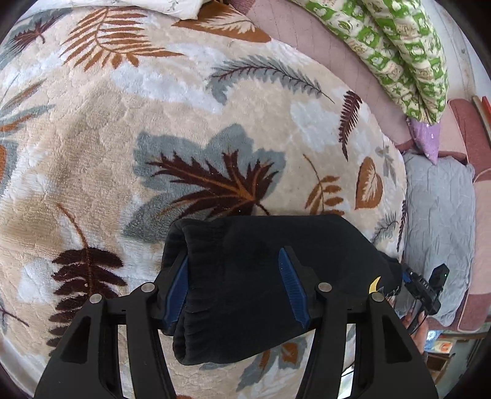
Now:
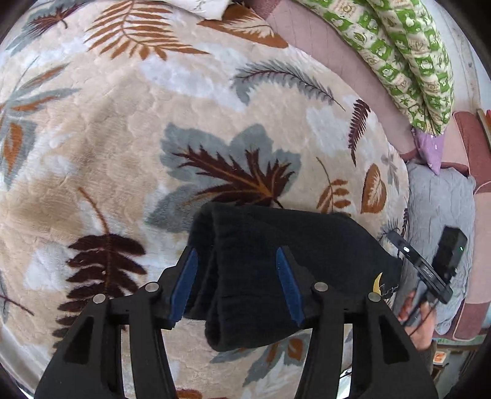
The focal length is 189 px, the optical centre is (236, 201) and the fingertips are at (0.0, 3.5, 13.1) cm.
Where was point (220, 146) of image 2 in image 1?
[195, 151]
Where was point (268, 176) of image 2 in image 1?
[248, 178]
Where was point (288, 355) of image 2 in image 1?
[282, 359]
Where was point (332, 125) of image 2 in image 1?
[321, 120]
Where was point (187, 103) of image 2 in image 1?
[159, 109]
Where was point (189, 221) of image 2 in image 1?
[165, 230]
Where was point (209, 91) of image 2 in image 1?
[182, 94]
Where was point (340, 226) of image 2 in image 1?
[331, 225]
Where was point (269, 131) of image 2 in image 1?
[249, 131]
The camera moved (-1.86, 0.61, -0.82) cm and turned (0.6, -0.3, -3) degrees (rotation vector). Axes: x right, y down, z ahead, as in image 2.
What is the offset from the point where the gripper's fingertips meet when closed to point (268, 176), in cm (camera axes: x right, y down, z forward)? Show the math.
Match in image 1: (248, 178)
Lens distortion: small
Corrected for the turn = (248, 178) rotated by (-0.6, 0.3, 3) degrees = (250, 181)
Disparity in x = 250 − 268 = -18 px
Pixels from centre = 250 − 236 = 14 px
Depth = (focal length × move right − pixels from centre × move ahead) ÷ disparity = (189 × (-1.86) − 14 × (-0.82)) ÷ (-18) = (-351.54 − (-11.48)) ÷ (-18) = -340.06 ÷ (-18) = 18.9 cm
Right of the camera = (x − centre x) × depth ÷ focal length = (268 − 236) × 18.9 ÷ 189 = 3.2 cm
Down from the camera = (y − centre y) × depth ÷ focal length = (176 − 201) × 18.9 ÷ 189 = -2.5 cm
Offset = (right, down, depth) − fingertips = (3.2, -2.5, 18.9) − (0.0, 3.5, 13.1) = (3.2, -6.0, 5.8) cm
Between the fingers? no
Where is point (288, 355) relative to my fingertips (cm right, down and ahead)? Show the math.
Match in image 1: (282, 359)
Lens distortion: too large to triangulate
Estimated depth ≈ 18.2 cm
Right of the camera ≈ 6.9 cm
Down from the camera ≈ 20.5 cm
Offset = (right, down, depth) − fingertips = (6.9, 20.5, 18.2) − (0.0, 3.5, 13.1) = (6.9, 17.0, 5.1) cm
Between the fingers? no
